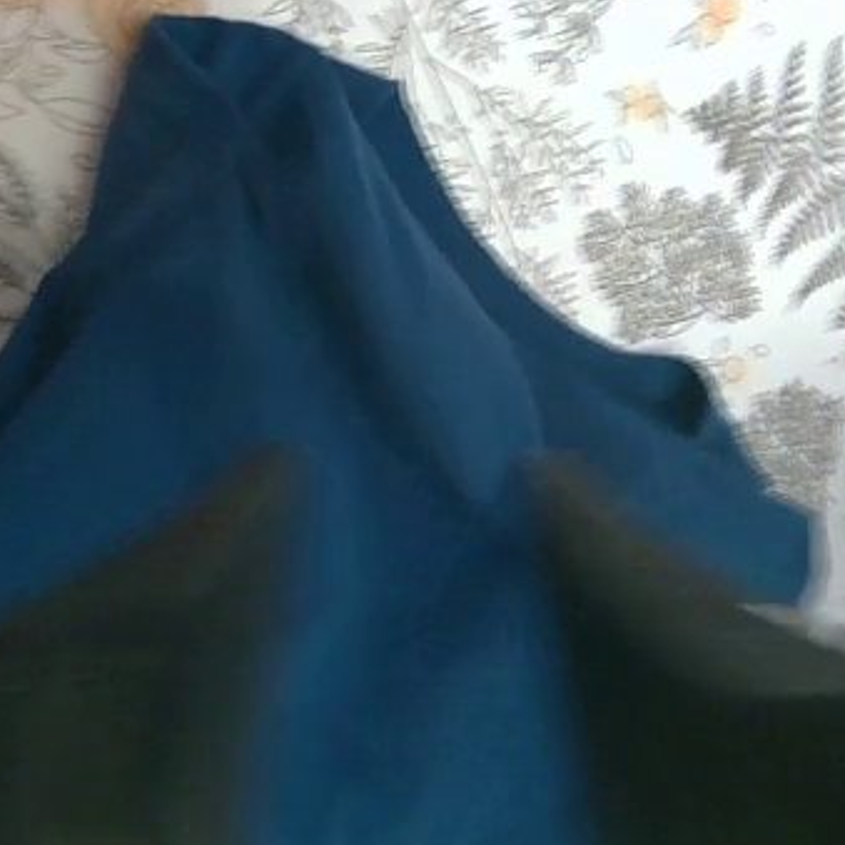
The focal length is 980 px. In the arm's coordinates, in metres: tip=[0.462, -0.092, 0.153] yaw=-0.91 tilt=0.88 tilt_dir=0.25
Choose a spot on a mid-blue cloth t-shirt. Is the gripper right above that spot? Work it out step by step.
Mid-blue cloth t-shirt: pixel (275, 280)
Where the gripper would land: (219, 389)
Offset right in the picture ~ 0.014 m
Offset up in the picture ~ 0.027 m
Picture right, in the arm's axes = (cos(yaw), sin(yaw)) = (cos(-0.91), sin(-0.91)) = (0.614, -0.790)
Picture up, in the arm's axes = (-sin(yaw), cos(yaw)) = (0.790, 0.614)
Move = offset right * picture right + offset up * picture up = 0.014 * (0.614, -0.790) + 0.027 * (0.790, 0.614) = (0.030, 0.006) m
Goal = tip + move = (0.462, -0.092) + (0.030, 0.006) = (0.492, -0.086) m
Length of the move = sqrt(0.030**2 + 0.006**2) = 0.031 m
Lined up (within 0.02 m)? 0.031 >= 0.02, so no
